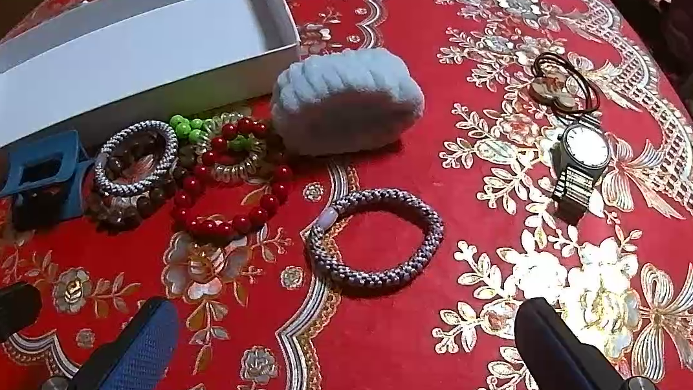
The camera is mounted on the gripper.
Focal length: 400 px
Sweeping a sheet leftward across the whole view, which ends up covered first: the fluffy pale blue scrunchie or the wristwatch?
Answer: The wristwatch.
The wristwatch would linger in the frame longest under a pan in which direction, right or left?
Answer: Right.
